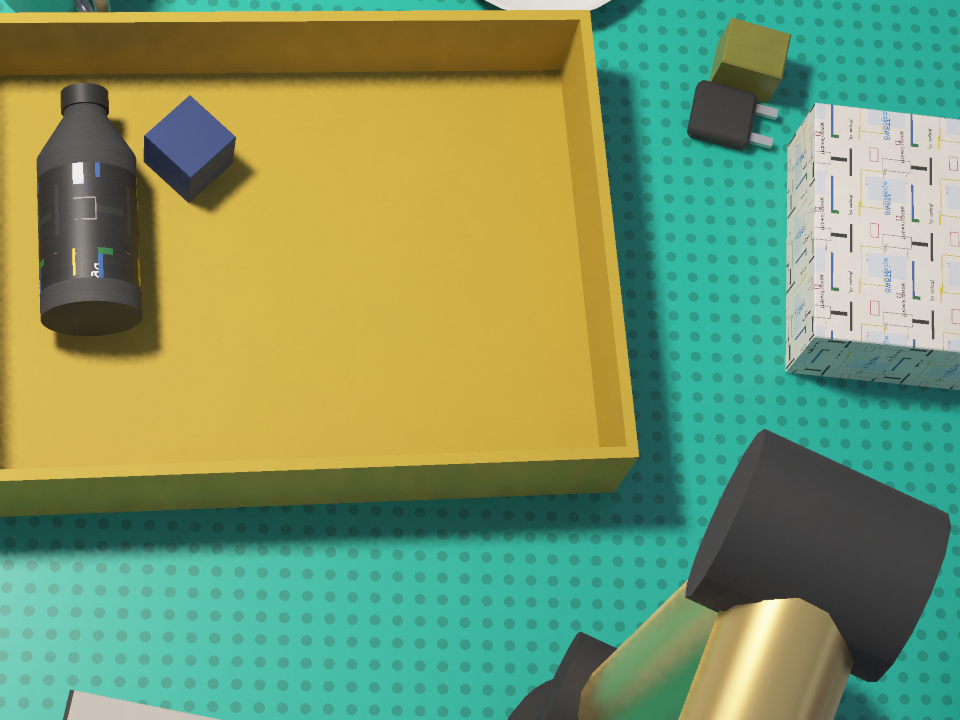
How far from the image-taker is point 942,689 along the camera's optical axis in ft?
4.837

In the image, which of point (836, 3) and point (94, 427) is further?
point (836, 3)

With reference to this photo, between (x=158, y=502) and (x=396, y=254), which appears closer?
(x=158, y=502)

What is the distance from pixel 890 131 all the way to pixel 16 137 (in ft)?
1.839

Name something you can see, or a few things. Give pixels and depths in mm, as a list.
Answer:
- block (751,58): 1559 mm
- plug (727,116): 1570 mm

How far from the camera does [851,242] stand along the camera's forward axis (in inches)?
58.78

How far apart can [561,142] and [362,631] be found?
356mm

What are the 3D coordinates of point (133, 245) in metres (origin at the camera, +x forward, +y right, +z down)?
(1.440, -0.211, -0.070)

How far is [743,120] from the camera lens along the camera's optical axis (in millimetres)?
1571

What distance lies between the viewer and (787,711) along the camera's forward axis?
0.872 m

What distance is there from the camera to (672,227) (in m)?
1.553

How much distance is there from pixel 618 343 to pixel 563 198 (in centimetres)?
14.7

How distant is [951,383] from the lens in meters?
1.533

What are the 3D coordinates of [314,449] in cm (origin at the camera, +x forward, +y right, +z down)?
(146.3, -10.3, 5.5)

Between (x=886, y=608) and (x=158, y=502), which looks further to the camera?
(x=158, y=502)

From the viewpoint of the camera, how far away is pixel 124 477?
1367mm

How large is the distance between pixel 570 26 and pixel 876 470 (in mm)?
347

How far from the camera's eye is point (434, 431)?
1.478 metres
